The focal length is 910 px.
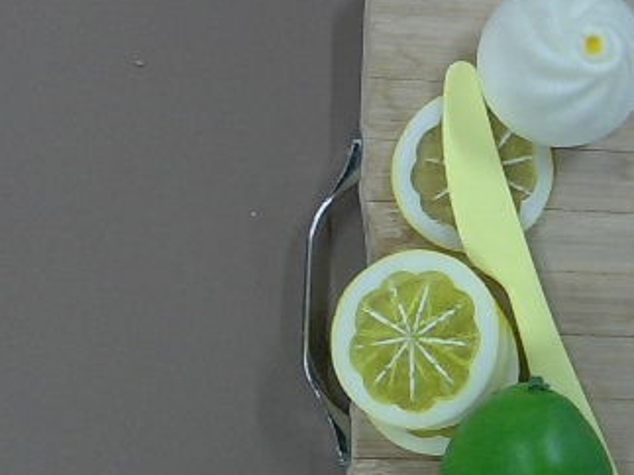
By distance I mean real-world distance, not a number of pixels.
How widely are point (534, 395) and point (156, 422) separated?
0.13 m

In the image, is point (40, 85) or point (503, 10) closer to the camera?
point (503, 10)

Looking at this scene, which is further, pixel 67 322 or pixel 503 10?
pixel 67 322

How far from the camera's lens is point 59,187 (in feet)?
1.08

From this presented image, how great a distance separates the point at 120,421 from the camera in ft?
1.08

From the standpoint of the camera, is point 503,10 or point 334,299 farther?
point 334,299

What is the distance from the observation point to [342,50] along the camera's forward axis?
33.9 centimetres

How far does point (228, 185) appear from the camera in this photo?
335 millimetres

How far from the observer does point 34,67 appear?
1.084 ft

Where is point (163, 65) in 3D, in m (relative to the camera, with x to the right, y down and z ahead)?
(-0.056, -0.063, 0.334)

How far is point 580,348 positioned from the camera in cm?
33.2

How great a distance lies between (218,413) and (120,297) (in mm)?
54

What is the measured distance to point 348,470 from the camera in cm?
32.8

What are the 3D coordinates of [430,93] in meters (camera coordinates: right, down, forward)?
(0.041, -0.052, 0.327)

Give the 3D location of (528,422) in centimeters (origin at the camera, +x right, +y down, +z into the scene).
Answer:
(6.6, 5.7, 28.8)

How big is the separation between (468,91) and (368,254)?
68 mm

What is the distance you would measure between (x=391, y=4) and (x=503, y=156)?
0.225 feet

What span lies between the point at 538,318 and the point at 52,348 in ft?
0.56

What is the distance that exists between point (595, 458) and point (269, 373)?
0.378 feet

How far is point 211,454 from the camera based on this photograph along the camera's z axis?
0.33m

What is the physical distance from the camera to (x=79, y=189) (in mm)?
331
